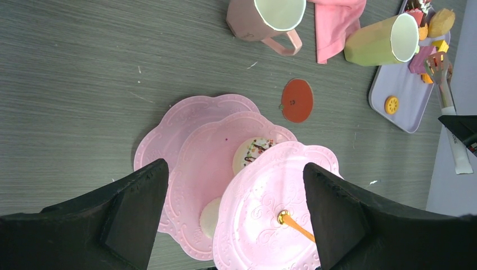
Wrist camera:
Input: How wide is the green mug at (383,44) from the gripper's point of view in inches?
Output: Maybe 3.1 inches.
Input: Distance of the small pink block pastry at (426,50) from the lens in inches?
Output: About 23.8 inches from the camera.
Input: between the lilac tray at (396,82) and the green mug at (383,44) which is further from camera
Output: The lilac tray is further.
